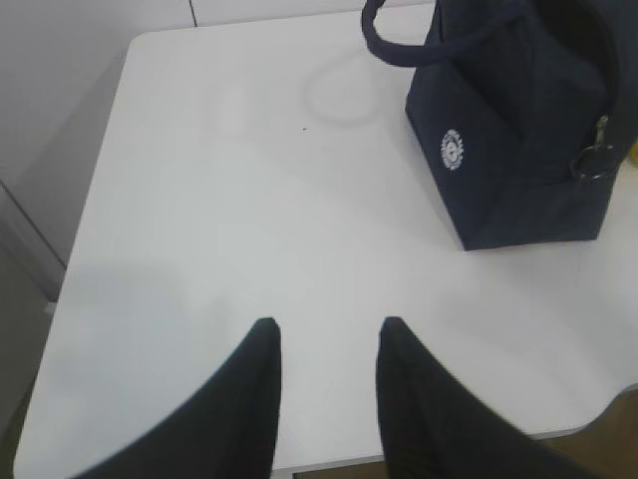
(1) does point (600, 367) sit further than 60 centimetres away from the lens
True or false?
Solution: False.
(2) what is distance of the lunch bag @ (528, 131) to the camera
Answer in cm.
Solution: Around 26.0 centimetres.
